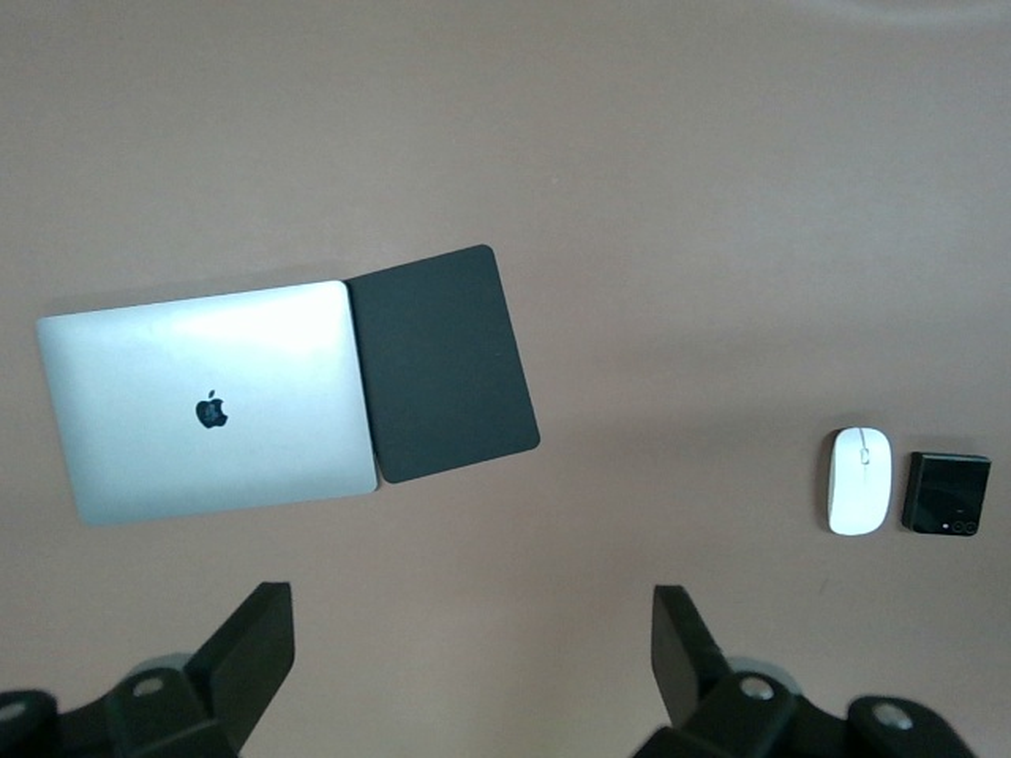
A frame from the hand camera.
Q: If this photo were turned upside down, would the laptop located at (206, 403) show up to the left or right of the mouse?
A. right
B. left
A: A
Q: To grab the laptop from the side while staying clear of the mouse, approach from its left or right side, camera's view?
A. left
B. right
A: A
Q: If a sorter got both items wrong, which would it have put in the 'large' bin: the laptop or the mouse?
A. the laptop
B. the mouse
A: B
